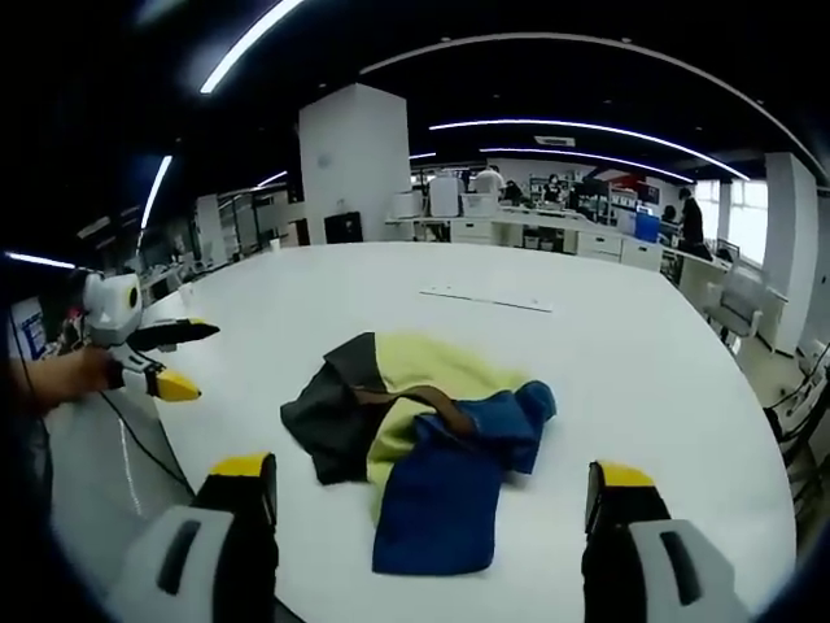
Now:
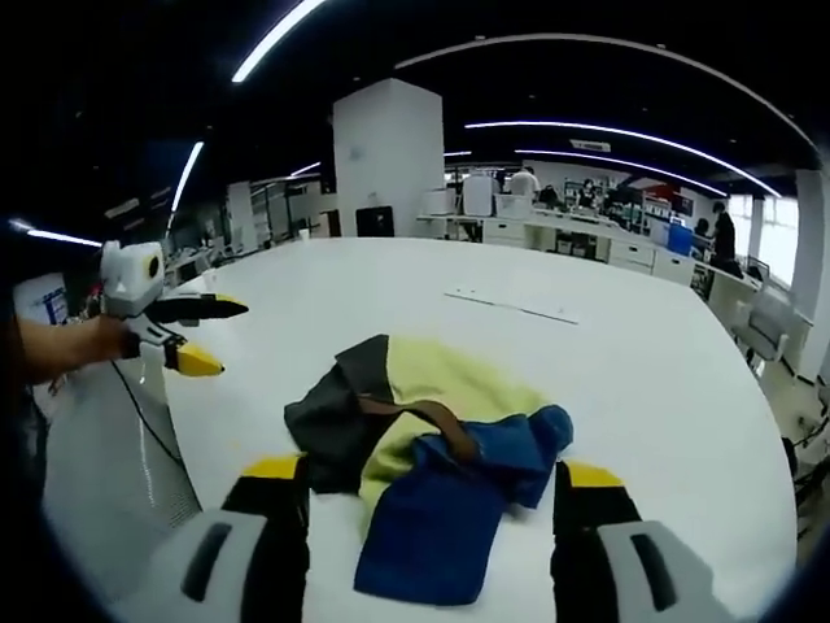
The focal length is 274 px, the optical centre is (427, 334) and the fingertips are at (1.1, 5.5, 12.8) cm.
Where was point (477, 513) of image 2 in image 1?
[479, 483]
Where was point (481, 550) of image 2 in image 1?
[487, 518]
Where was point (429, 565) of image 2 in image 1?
[442, 536]
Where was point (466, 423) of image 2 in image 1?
[458, 402]
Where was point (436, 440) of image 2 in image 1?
[434, 418]
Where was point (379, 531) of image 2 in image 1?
[391, 510]
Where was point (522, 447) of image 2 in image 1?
[512, 419]
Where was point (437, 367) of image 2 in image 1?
[424, 357]
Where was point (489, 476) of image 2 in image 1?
[486, 448]
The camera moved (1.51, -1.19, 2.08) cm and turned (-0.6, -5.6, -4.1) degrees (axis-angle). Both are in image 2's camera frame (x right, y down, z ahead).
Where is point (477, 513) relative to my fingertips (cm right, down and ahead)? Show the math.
Same point in image 1: (479, 483)
Lens distortion: too large to triangulate
Depth by eye: about 16.3 cm
Right of the camera: about 3.6 cm
Down from the camera: about 12.7 cm
From the fingertips = (right, down, depth) - fingertips = (3.6, 12.7, 16.3) - (1.1, 5.5, 12.8) = (2.5, 7.2, 3.5) cm
Between the fingers? no
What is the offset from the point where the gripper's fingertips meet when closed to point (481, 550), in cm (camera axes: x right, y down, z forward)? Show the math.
Same point in image 1: (487, 518)
Lens distortion: too large to triangulate
Depth by eye: about 14.6 cm
Right of the camera: about 3.8 cm
Down from the camera: about 15.2 cm
From the fingertips = (right, down, depth) - fingertips = (3.8, 15.2, 14.6) - (1.1, 5.5, 12.8) = (2.7, 9.7, 1.8) cm
Between the fingers? no
